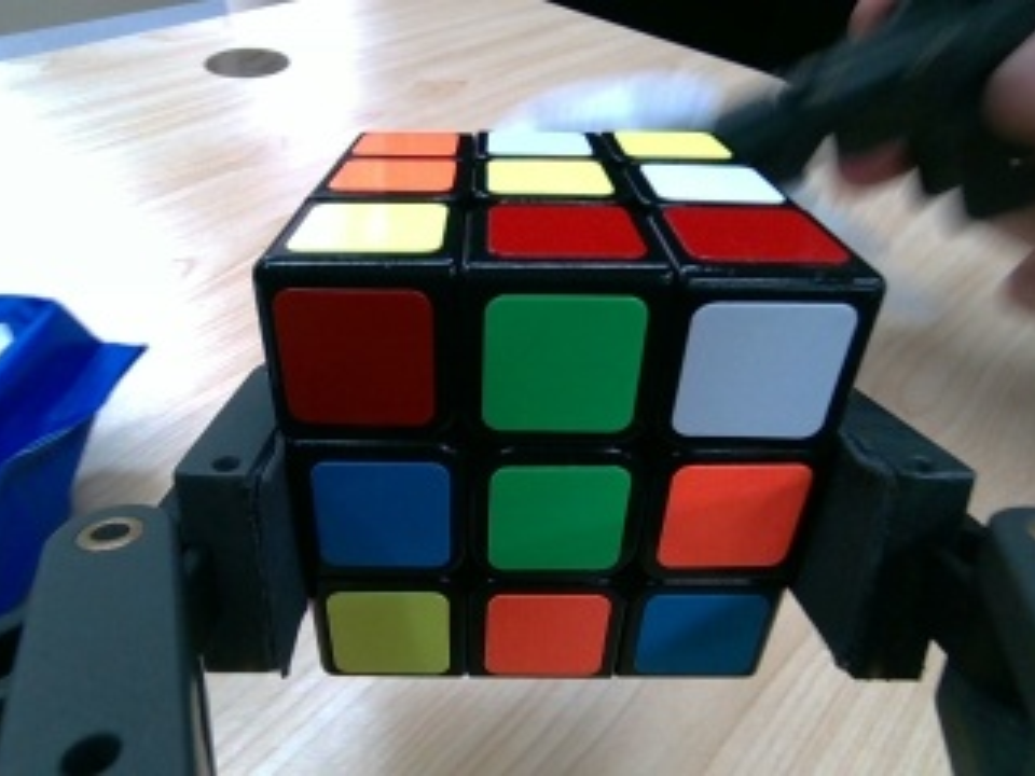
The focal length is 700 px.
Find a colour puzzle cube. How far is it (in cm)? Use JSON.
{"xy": [564, 312], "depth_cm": 6.8}
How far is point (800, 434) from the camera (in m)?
0.074
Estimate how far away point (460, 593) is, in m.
0.084
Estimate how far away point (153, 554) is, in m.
0.065
